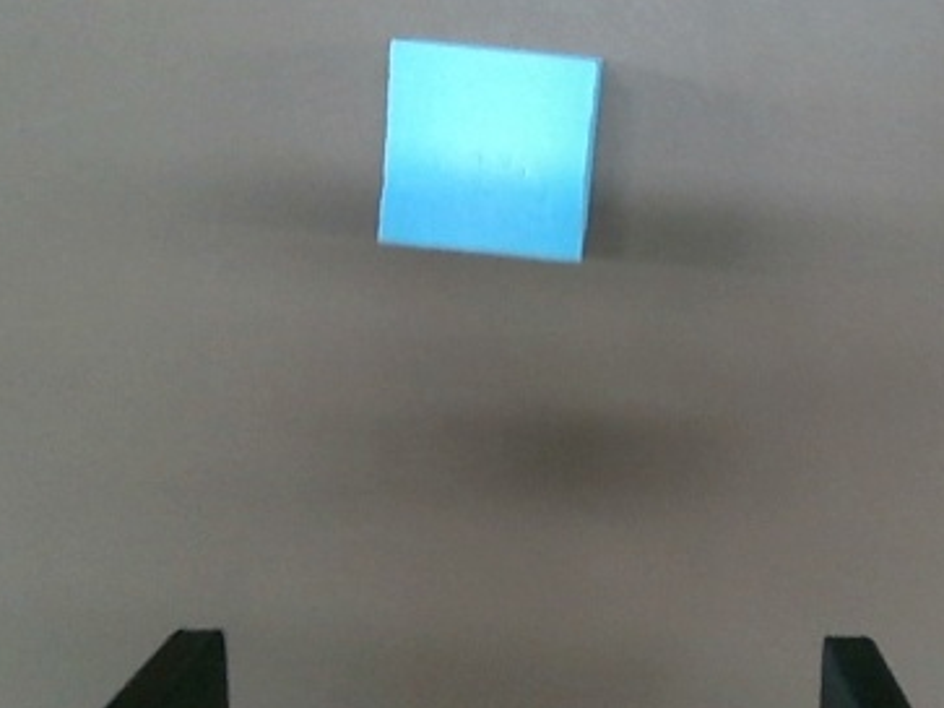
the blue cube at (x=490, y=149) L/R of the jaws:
left
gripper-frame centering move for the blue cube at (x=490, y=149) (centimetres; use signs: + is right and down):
[-2.0, -8.7]
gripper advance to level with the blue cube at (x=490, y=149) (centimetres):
14.3
